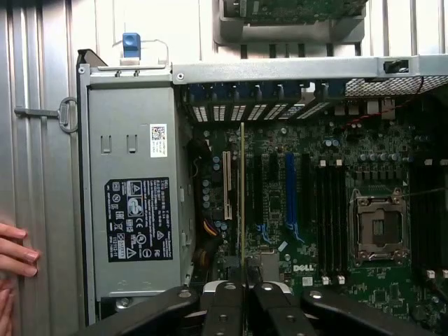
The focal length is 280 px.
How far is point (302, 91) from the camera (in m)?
0.258
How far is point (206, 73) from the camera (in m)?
0.208
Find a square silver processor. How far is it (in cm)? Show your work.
Position in the image: (376, 218)
Edges: (377, 197), (379, 259)
Apparent size = √((379 - 377)² + (259 - 197)²) = 62 px
True size ≈ 8.2 cm
Distance from the camera = focal length · true size / apparent size = 280 · 8.2 / 62 = 37.0 cm
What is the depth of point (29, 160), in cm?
37.1
